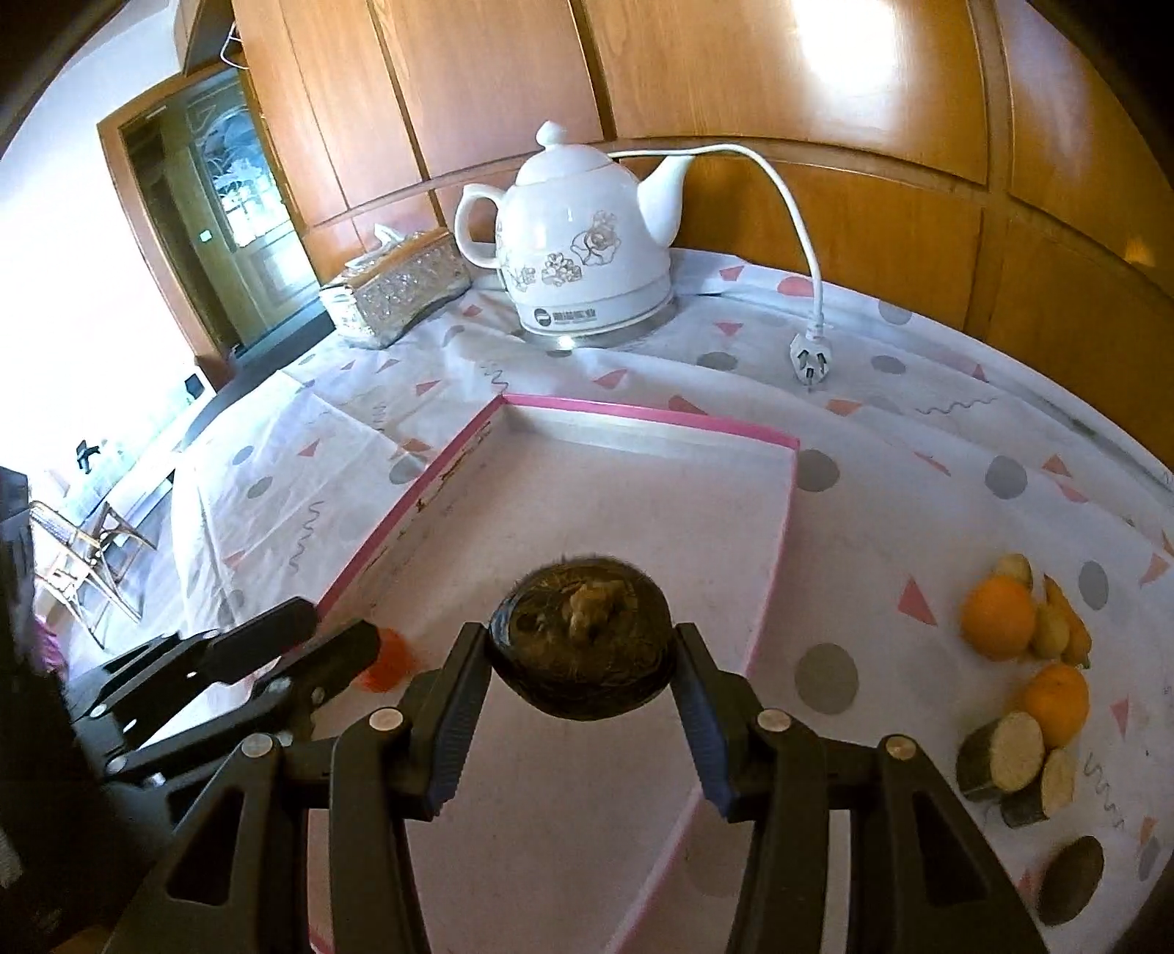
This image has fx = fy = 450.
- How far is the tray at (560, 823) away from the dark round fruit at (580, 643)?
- Approx. 0.093 m
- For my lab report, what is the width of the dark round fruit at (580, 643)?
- Approx. 0.045 m
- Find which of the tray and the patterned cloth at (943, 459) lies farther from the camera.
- The patterned cloth
